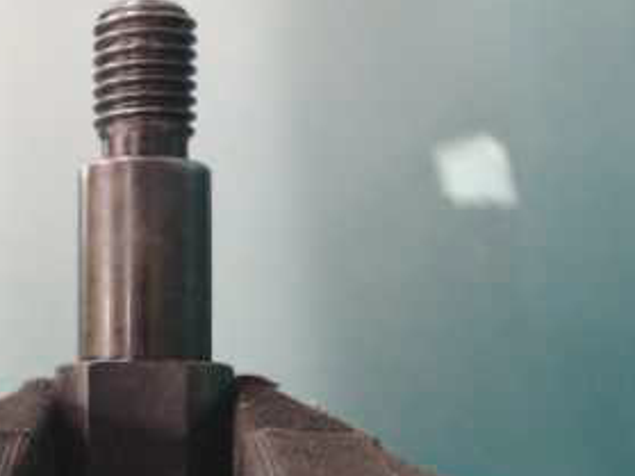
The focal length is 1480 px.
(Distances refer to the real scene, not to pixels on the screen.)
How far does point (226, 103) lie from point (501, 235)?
6.2 centimetres

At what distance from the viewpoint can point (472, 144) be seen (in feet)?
0.94

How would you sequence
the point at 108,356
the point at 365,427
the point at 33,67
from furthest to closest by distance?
1. the point at 33,67
2. the point at 365,427
3. the point at 108,356

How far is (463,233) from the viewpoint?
277 mm

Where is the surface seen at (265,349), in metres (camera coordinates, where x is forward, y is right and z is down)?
(0.271, -0.010, 0.020)

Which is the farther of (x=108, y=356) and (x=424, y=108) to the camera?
(x=424, y=108)

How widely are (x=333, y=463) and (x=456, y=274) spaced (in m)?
0.15

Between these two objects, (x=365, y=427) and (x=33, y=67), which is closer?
(x=365, y=427)

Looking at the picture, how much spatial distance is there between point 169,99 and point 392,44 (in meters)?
0.14

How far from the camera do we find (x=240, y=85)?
299mm

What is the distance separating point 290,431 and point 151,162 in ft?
0.13

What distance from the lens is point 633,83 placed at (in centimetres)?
28.7

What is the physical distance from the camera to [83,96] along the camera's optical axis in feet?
0.99

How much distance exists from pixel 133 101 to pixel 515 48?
0.15 metres

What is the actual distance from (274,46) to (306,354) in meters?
0.07

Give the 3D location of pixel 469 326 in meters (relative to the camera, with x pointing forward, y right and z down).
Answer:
(0.268, 0.027, 0.016)

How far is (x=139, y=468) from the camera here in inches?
6.00

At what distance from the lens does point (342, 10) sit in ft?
1.00

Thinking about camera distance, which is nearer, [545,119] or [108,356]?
[108,356]

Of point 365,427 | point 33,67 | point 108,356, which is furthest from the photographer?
point 33,67

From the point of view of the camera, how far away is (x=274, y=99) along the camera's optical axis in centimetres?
29.7

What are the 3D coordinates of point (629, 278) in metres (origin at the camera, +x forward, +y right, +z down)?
(0.268, 0.055, 0.007)

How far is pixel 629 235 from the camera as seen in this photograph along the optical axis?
0.27 meters
